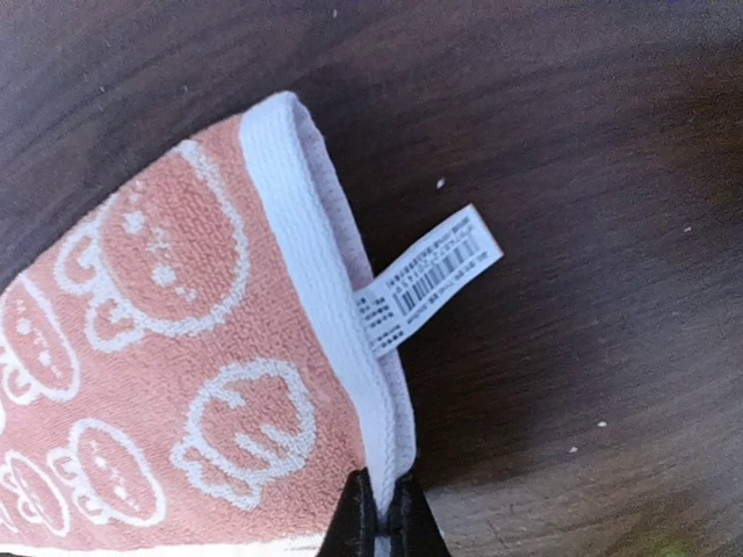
If the cloth seen at column 197, row 393 must end up exactly halfway across the photo, which way does it travel, right or left?
Answer:
Right.
For someone standing behind the camera and looking the same way, is the cloth seen at column 197, row 393 to their left or right?
Answer:
Left.
